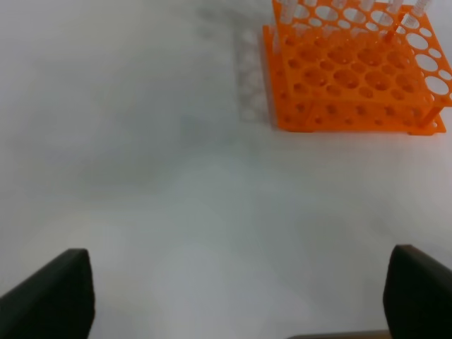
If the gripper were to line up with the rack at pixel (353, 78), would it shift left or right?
Right.
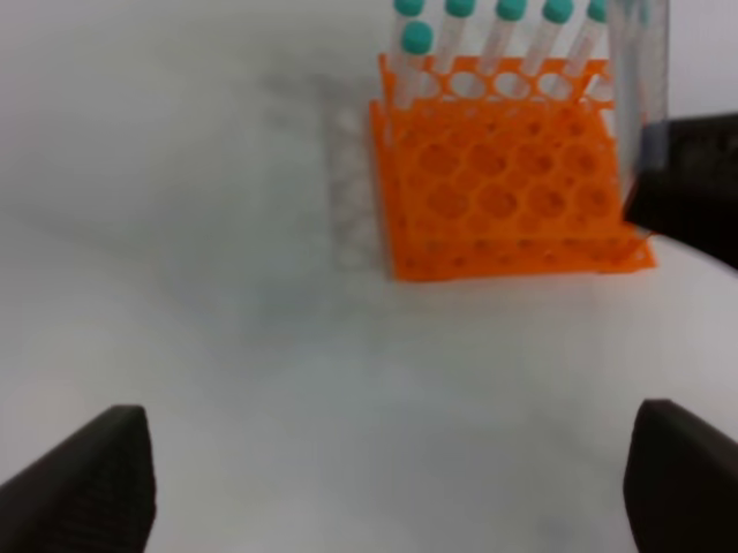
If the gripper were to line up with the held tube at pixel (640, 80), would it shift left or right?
Right.
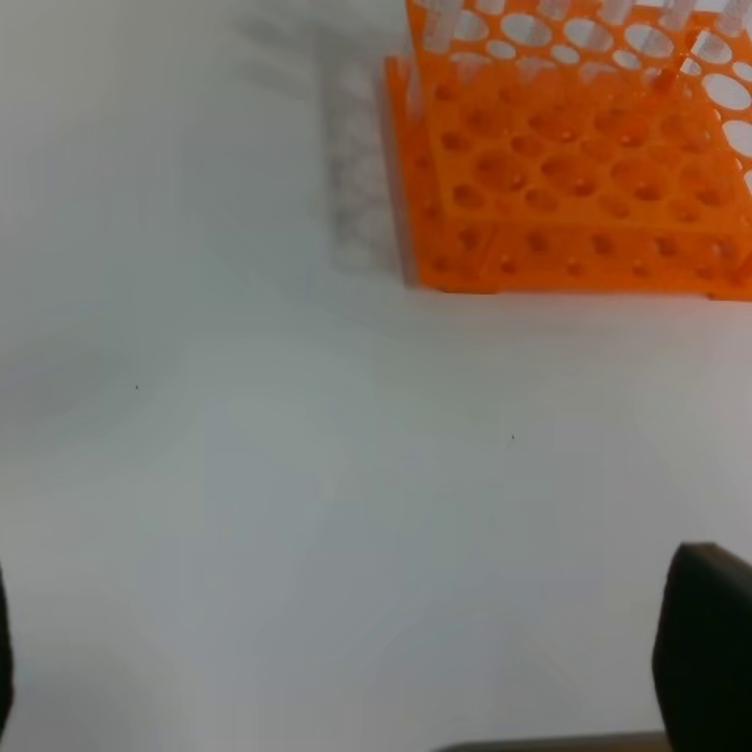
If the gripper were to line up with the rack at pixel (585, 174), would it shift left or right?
Right.
